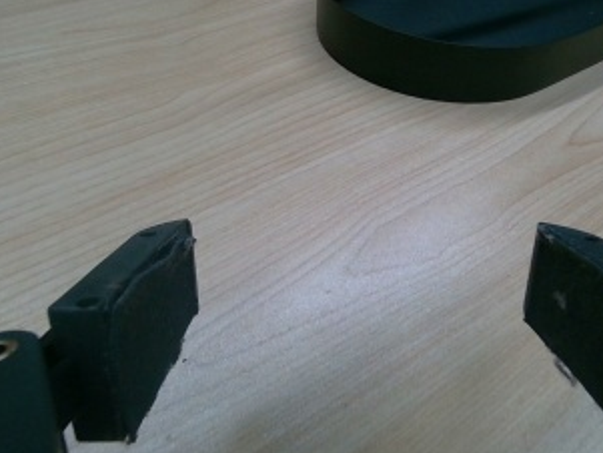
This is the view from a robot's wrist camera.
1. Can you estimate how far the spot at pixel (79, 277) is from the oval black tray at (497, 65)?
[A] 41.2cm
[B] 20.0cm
[B] 20.0cm
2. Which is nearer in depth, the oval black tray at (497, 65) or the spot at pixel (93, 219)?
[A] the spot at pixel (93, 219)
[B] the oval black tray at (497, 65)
[A] the spot at pixel (93, 219)
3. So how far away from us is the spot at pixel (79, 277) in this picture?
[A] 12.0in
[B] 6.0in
[B] 6.0in
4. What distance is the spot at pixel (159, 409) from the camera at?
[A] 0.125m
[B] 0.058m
[A] 0.125m
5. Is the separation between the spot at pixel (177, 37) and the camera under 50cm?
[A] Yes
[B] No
[A] Yes
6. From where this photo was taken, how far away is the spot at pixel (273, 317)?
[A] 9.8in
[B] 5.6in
[B] 5.6in
